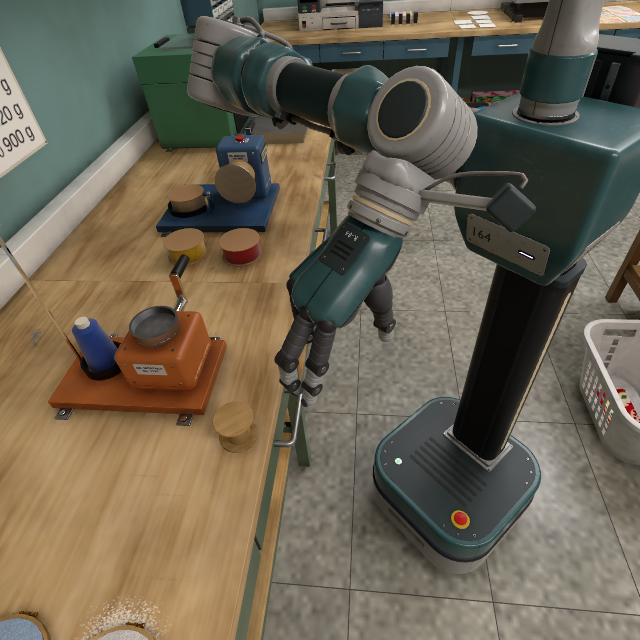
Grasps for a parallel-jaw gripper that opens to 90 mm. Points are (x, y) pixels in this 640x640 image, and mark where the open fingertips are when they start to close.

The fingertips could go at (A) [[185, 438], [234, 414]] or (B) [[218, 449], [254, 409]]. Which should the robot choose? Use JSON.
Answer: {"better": "B", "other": "finger_hits_object"}

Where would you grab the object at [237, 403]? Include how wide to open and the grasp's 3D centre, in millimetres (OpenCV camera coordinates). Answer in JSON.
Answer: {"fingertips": [[211, 439], [261, 419]], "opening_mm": 84, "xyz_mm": [-133, 174, 695]}

